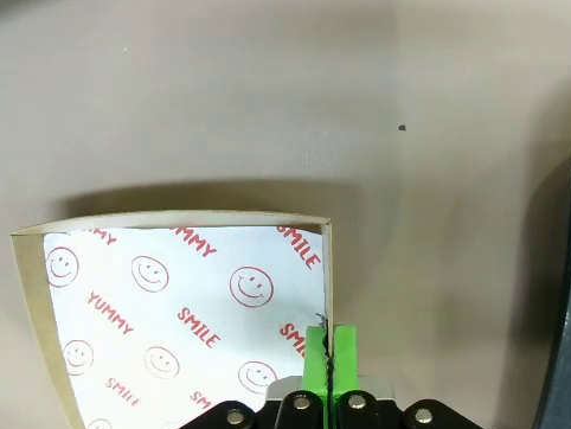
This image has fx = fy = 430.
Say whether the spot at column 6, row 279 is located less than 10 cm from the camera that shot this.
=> nope
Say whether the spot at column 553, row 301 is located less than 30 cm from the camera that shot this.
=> yep
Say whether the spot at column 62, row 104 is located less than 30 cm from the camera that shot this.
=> yep
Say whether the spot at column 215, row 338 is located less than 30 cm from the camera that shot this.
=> yep
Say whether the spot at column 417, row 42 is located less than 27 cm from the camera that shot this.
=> yep
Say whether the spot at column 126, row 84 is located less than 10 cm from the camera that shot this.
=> nope
